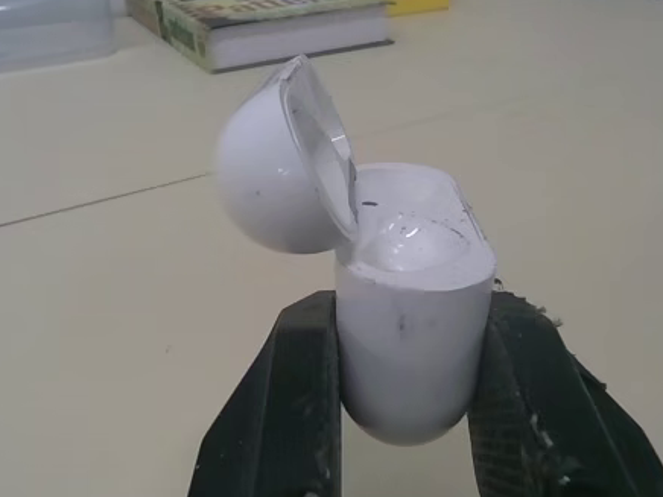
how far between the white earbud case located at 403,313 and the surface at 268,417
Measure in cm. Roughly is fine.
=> That's roughly 2 cm.
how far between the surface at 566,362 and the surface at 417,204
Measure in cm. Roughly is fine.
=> That's roughly 3 cm.
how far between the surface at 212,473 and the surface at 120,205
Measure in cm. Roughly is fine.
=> That's roughly 23 cm.
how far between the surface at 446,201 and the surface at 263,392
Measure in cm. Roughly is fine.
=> That's roughly 4 cm.
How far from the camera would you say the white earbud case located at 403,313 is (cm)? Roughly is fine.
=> That's 7 cm.
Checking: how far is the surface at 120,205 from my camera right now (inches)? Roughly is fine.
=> The surface at 120,205 sits about 11 in away.
